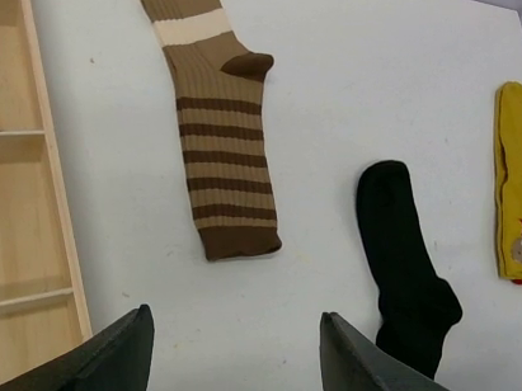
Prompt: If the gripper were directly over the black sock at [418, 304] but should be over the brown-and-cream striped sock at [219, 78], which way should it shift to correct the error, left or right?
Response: left

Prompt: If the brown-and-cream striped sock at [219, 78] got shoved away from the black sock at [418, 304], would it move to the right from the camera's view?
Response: no

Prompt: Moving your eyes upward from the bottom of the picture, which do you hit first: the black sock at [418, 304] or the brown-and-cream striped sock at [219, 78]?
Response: the black sock

